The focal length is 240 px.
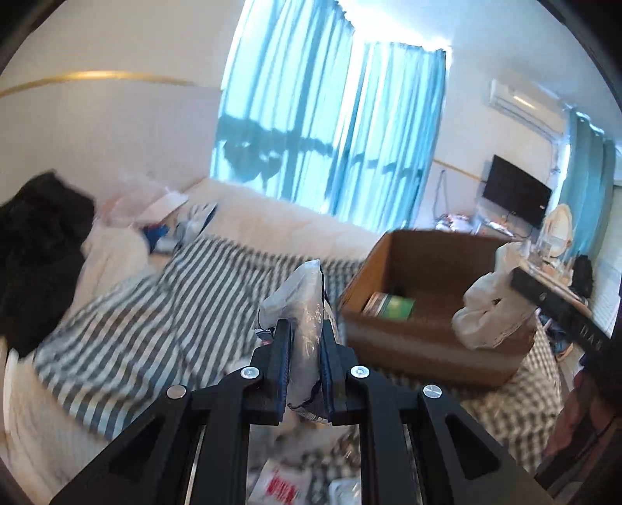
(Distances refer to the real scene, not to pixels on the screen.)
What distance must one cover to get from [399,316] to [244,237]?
1.405ft

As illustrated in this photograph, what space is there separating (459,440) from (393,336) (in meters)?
0.25

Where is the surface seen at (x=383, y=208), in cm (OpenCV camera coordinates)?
(80.5, -58.1, 223.3)

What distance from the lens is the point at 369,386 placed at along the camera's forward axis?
0.214 feet

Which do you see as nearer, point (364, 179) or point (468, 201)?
point (468, 201)

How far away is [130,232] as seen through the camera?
0.48m

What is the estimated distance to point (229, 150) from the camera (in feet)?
3.56

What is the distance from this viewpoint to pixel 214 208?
699 mm

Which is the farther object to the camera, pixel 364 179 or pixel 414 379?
pixel 364 179

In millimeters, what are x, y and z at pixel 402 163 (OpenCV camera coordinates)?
(955, -977, 1982)

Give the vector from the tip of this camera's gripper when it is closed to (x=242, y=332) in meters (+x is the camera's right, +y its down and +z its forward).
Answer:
(-0.104, 0.081, 0.270)

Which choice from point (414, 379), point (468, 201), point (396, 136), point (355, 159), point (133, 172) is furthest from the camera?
point (355, 159)

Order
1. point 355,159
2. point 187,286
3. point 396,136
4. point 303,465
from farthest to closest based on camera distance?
point 355,159 > point 396,136 > point 187,286 > point 303,465

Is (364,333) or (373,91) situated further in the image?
(373,91)

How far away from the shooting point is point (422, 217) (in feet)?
6.56

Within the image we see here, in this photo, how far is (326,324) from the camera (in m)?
0.11

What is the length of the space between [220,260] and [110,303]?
0.29 metres

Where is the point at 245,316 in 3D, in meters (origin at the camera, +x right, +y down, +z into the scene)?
(-0.105, 0.092, 0.430)

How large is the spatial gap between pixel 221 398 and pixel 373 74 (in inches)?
105.75

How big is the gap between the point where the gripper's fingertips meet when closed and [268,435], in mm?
219

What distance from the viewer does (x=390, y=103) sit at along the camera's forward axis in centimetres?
180.8

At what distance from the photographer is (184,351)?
12.76 inches

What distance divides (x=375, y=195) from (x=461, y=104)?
4.299 feet

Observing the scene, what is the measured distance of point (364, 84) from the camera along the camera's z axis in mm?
1829

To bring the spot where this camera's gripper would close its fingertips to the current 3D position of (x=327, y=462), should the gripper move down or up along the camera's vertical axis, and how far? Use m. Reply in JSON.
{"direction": "down", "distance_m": 0.209}

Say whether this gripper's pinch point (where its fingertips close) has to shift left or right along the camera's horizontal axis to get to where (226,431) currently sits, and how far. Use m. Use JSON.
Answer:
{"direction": "left", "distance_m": 0.019}

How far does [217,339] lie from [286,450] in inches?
8.21
